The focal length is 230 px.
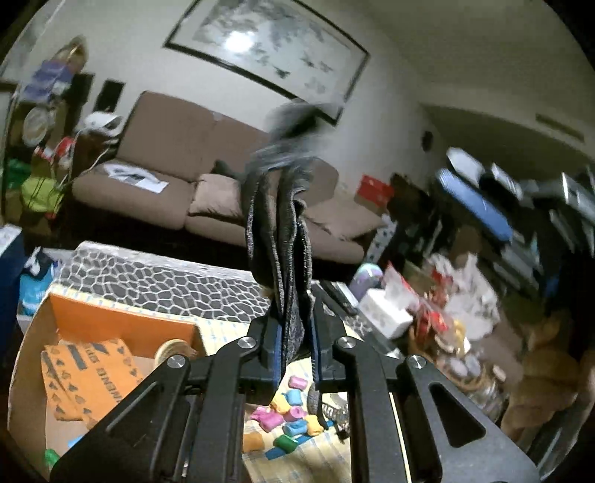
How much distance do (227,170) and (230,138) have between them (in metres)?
0.339

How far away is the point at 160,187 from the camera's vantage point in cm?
93.1

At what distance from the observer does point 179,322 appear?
0.263 m

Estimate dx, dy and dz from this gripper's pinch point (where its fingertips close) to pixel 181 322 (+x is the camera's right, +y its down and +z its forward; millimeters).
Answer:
(-153, 75, 135)

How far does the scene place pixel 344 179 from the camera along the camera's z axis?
7.324ft

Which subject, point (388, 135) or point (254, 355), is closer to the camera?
point (254, 355)

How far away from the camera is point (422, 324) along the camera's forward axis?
0.599 metres

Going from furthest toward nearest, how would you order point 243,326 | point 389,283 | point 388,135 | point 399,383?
point 388,135
point 389,283
point 243,326
point 399,383

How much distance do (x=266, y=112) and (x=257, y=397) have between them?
188.4 cm

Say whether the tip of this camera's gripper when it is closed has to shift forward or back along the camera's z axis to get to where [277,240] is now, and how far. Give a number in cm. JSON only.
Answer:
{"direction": "back", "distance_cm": 3.7}

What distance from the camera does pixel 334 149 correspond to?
6.688 ft

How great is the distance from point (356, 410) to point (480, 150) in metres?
3.982

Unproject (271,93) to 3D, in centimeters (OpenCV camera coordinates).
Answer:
(-19.7, -115.6, 155.6)

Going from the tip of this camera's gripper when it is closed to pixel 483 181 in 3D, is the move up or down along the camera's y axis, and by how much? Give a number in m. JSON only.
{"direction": "up", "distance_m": 0.064}

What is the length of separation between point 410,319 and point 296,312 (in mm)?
660

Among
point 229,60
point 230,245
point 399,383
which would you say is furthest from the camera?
point 229,60

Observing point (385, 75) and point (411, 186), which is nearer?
point (385, 75)

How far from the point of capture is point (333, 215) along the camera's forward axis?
170.1 cm

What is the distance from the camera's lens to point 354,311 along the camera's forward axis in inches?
26.94

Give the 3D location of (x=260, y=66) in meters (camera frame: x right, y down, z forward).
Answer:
(-0.277, -1.349, 1.405)

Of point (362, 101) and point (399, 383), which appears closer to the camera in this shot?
point (399, 383)

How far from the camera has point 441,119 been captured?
2358 mm

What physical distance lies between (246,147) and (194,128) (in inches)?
15.35

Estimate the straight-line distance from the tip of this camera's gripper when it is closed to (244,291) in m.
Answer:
0.465

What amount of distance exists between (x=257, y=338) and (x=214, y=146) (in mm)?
1534

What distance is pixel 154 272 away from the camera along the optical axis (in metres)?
0.454

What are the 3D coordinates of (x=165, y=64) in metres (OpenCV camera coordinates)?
(-0.932, -1.247, 1.080)
